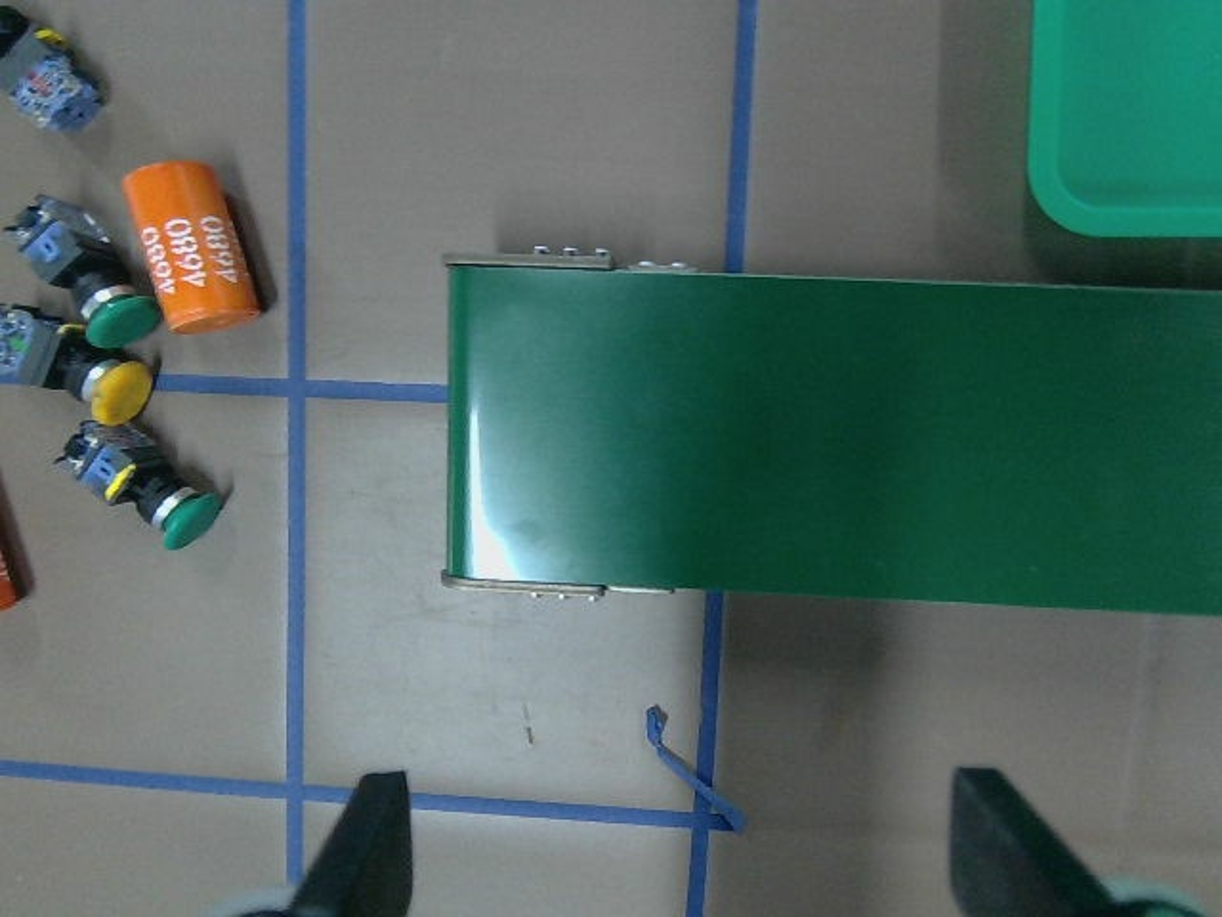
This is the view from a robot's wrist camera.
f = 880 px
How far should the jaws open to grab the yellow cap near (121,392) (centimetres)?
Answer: 3.3
